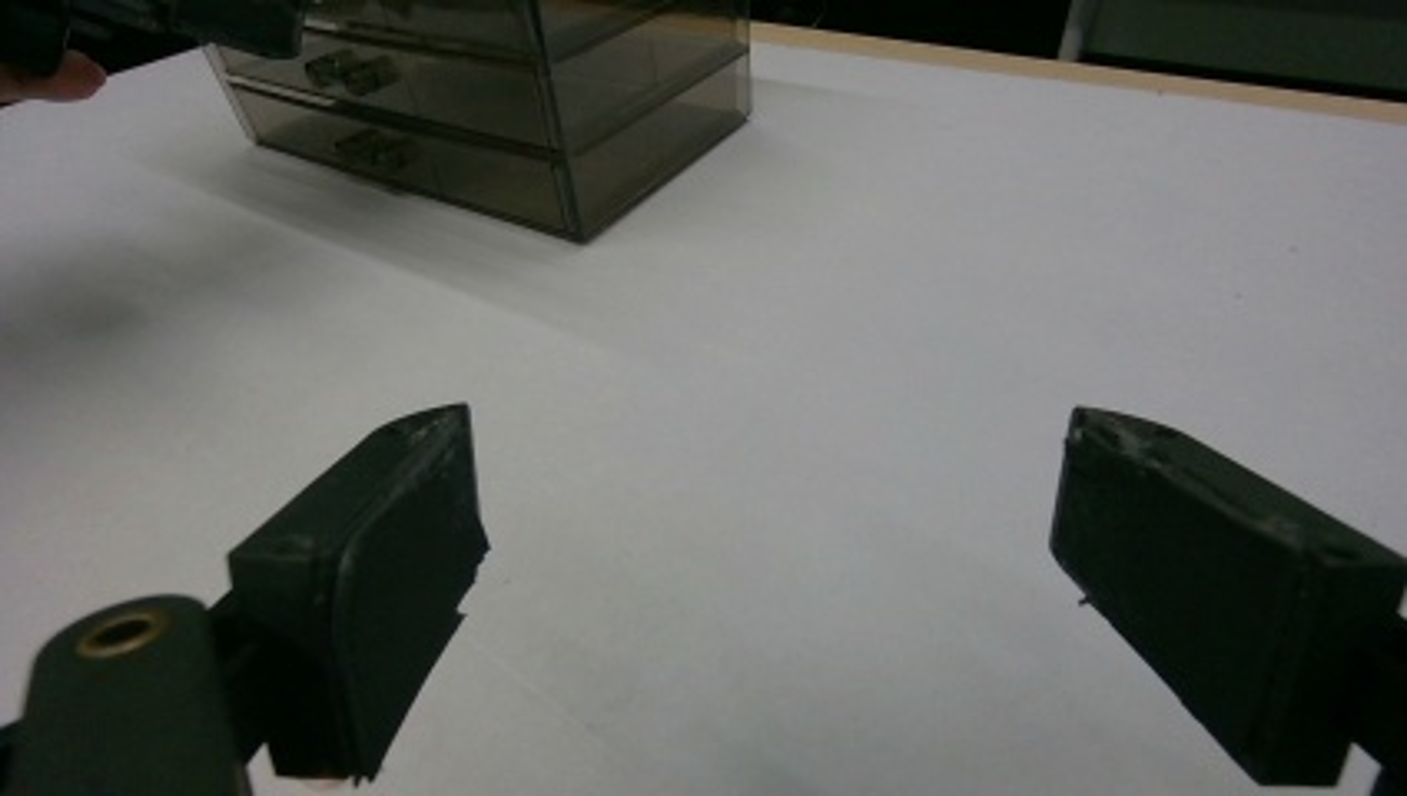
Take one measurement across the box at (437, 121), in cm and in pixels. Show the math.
Real span: about 26.1 cm
Edges: (240, 121), (744, 121)
Span in the image = 744 - 240 = 504 px
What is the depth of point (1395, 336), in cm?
21.2
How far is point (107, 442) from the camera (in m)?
0.221
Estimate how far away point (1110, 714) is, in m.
0.141
